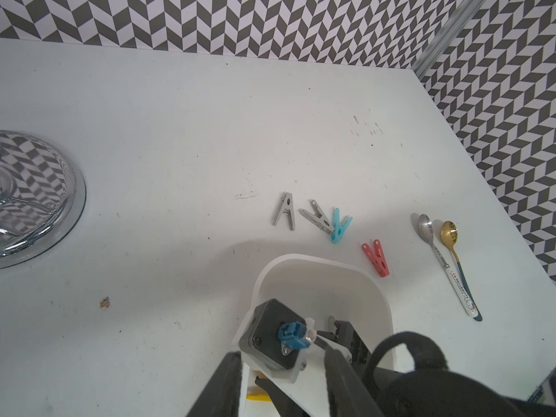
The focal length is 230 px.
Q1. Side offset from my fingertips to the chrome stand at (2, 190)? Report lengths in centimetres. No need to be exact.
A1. left by 28 centimetres

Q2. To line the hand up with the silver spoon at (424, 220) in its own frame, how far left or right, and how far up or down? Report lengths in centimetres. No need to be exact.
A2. right by 28 centimetres / down by 10 centimetres

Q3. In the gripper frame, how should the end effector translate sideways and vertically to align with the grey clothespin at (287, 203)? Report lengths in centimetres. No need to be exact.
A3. right by 3 centimetres / down by 5 centimetres

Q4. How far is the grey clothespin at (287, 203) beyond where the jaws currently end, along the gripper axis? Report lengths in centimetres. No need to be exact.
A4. ~28 centimetres

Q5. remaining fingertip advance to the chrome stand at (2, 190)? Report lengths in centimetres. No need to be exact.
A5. ~17 centimetres

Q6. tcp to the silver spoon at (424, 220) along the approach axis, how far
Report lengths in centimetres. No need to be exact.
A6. ~33 centimetres

